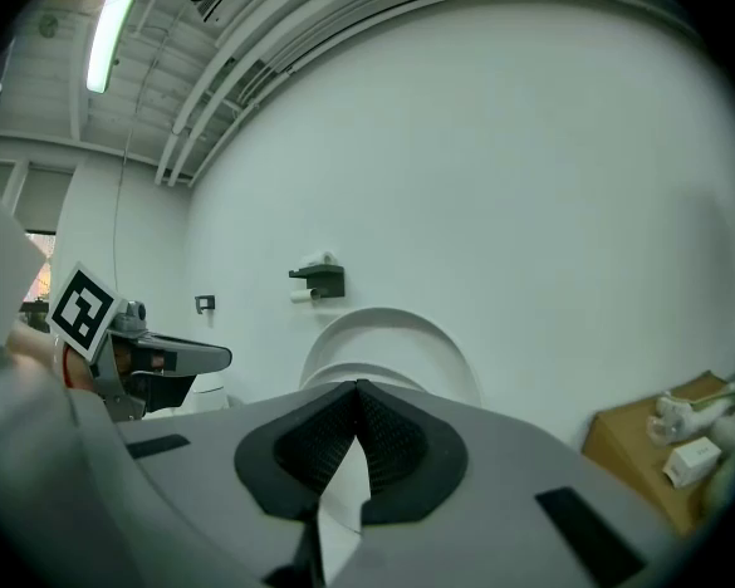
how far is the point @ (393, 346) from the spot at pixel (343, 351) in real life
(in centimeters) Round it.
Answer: The actual distance between the spot at pixel (343, 351) and the point @ (393, 346) is close to 11 centimeters.
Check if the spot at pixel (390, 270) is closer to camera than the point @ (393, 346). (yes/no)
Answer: no
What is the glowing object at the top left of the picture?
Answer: A ceiling light
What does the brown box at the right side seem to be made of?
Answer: Cardboard
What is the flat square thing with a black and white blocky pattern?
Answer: A printed visual marker
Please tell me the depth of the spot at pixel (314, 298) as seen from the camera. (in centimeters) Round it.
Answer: From where the picture was taken, the spot at pixel (314, 298) is about 56 centimeters away.
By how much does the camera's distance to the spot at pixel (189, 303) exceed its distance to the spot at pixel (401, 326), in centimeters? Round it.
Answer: The distance from the camera to the spot at pixel (189, 303) exceeds that to the spot at pixel (401, 326) by 109 centimeters.
